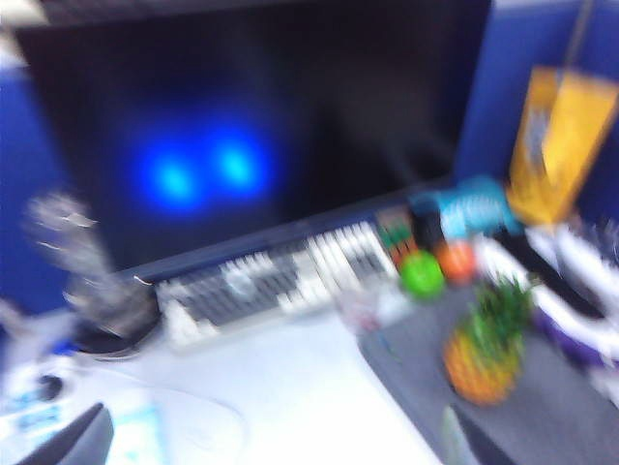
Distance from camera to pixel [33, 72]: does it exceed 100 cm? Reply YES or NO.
NO
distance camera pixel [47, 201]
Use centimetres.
Approx. 62.4 cm
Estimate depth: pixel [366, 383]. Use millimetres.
Approx. 728 mm
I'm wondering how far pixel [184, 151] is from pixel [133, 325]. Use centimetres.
Approx. 36.4 cm
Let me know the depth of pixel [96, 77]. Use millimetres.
Approx. 487 mm
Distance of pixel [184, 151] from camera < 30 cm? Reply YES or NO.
NO
